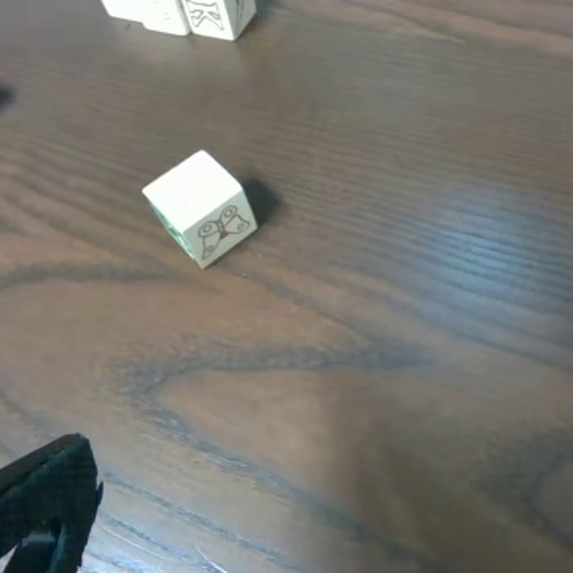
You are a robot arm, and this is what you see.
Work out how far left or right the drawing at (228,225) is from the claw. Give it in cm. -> Left: 4.6 cm.
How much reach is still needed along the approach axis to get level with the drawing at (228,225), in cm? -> 13.1 cm.
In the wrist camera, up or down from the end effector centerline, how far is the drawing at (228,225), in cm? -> Up: 0.5 cm.
